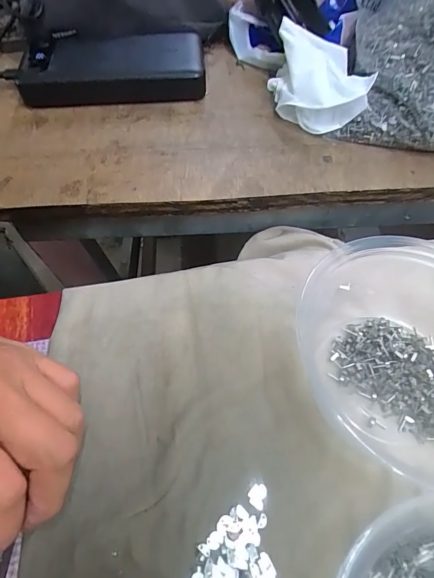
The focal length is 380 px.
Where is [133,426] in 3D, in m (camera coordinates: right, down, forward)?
(-0.046, 0.077, 0.211)

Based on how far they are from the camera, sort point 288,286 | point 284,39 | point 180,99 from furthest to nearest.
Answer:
1. point 180,99
2. point 284,39
3. point 288,286

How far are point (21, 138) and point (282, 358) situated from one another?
0.886ft

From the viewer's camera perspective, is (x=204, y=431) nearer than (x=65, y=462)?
No

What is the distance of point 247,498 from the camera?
7.51 inches

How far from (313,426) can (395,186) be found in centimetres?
18.0

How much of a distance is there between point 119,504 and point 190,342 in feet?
0.308

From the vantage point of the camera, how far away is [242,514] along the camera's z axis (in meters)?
0.187

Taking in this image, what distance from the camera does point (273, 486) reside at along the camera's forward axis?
0.637 feet

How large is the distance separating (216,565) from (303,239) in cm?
22.0

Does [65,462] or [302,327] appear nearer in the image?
[65,462]

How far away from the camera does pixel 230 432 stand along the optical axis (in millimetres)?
208

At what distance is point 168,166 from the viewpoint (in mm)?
286

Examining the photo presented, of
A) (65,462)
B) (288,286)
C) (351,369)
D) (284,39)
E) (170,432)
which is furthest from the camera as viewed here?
(284,39)

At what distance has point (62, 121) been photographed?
318mm

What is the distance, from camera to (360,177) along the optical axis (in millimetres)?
276

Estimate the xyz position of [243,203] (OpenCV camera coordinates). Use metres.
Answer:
(0.019, -0.062, 0.274)

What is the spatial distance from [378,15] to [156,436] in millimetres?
337

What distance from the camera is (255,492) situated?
192mm

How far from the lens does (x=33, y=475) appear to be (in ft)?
0.513

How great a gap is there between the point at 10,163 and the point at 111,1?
0.186 m

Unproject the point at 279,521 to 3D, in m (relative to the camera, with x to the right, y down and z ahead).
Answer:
(0.031, 0.114, 0.186)

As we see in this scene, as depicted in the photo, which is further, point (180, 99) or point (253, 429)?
point (180, 99)
